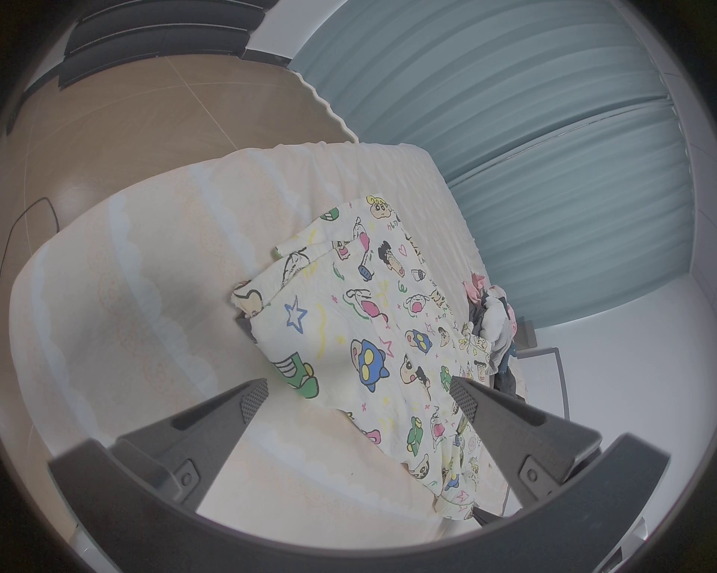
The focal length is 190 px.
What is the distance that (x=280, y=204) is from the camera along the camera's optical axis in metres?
0.176

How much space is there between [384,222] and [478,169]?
127.8 centimetres

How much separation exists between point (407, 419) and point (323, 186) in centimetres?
29.4

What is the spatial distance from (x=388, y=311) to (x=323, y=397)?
12.8 centimetres

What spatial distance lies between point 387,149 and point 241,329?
59.9 cm

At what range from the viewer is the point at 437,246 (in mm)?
490

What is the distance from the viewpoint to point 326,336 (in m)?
0.144

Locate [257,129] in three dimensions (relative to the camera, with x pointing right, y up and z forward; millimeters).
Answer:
(-471, 743, 690)

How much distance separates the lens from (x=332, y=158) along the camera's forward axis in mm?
271

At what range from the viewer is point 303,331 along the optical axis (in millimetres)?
132

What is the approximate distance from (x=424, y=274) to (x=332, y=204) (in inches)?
8.28

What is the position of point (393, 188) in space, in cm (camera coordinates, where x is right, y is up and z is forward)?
(8.0, 21.8, 39.9)

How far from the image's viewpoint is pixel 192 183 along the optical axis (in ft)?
0.390

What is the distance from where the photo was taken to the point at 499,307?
0.529m

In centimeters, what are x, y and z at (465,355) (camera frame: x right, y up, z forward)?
(25.9, -16.6, 41.2)

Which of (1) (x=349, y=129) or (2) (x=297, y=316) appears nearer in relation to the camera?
(2) (x=297, y=316)

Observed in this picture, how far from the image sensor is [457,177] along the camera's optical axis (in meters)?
1.166

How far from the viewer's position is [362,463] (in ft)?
0.469

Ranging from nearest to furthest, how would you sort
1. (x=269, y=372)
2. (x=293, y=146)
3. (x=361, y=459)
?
(x=269, y=372) → (x=361, y=459) → (x=293, y=146)

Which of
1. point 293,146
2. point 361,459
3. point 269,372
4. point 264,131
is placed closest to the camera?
point 269,372

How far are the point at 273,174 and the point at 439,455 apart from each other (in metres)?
0.438

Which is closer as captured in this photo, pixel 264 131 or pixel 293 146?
pixel 293 146
